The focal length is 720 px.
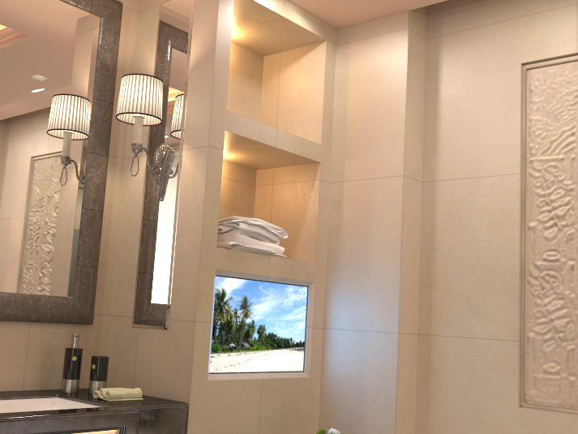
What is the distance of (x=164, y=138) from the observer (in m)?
2.79

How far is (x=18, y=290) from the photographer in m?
2.52

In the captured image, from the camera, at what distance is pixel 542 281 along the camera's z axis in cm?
274

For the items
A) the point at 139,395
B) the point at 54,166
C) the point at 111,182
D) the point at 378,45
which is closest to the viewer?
the point at 139,395

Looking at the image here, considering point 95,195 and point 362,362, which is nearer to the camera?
point 95,195

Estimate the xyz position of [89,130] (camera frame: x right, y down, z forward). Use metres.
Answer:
(-0.78, -0.34, 2.79)

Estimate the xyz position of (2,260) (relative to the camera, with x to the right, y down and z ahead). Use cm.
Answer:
(-100, 15, 248)

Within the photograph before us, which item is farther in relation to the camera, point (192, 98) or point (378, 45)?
point (378, 45)

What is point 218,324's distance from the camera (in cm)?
266

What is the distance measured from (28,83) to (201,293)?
995 mm

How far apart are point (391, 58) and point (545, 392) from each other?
1476 mm

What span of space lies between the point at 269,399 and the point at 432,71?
60.9 inches

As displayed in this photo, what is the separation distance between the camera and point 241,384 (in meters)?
2.71

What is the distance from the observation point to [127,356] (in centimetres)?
275

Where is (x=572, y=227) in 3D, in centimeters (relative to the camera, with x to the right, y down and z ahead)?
(104, 4, 270)

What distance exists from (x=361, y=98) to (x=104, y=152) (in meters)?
1.13

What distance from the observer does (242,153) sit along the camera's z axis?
121 inches

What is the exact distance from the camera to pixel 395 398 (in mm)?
2856

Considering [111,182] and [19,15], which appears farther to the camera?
[111,182]

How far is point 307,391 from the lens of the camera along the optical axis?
302cm

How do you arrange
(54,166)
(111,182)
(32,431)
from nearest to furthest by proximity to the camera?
(32,431) < (54,166) < (111,182)

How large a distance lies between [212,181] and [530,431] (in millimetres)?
1474

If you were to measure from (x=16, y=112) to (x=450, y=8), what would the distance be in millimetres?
1849
